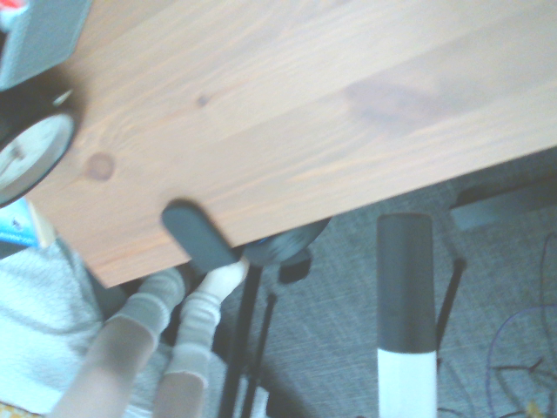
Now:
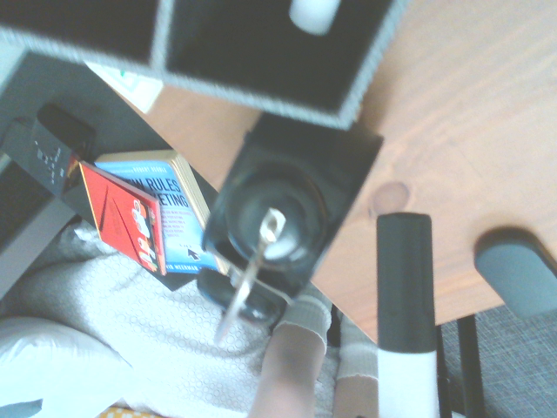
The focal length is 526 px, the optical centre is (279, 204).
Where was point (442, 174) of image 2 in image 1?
[134, 152]
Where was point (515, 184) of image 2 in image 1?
[182, 167]
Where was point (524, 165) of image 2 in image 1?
[185, 154]
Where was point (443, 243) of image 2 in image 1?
[143, 208]
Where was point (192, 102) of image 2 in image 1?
out of view
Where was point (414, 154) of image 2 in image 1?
[113, 134]
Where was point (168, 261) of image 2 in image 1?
out of view
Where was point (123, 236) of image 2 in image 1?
out of view
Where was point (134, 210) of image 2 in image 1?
out of view
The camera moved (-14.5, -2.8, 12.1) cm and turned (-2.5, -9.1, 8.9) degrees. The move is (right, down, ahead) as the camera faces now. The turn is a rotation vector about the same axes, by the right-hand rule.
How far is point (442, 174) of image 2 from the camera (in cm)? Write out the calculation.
Same point in image 1: (134, 152)
Lens distortion: small
Without the rotation = (134, 152) rotated by (2.5, 9.1, -8.9) degrees = (212, 147)
Parallax in x = 212 - 442 = -230 px
Pixels from centre = 212 - 279 = -67 px
Depth = (focal length · move right - pixels from centre · move ahead) / parallax = (526 · (-14.5) - (-67) · 12.1) / (-230) = (-7627 - (-810.7)) / (-230) = -6816.3 / (-230) = 29.6 cm
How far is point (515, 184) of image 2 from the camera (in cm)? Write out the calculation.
Same point in image 1: (182, 167)
Lens distortion: small
Without the rotation = (182, 167) rotated by (2.5, 9.1, -8.9) degrees = (260, 154)
Parallax in x = 260 - 515 = -255 px
Pixels from centre = 260 - 279 = -19 px
Depth = (focal length · move right - pixels from centre · move ahead) / parallax = (526 · (-14.5) - (-19) · 12.1) / (-255) = (-7627 - (-229.9)) / (-255) = -7397.1 / (-255) = 29.0 cm
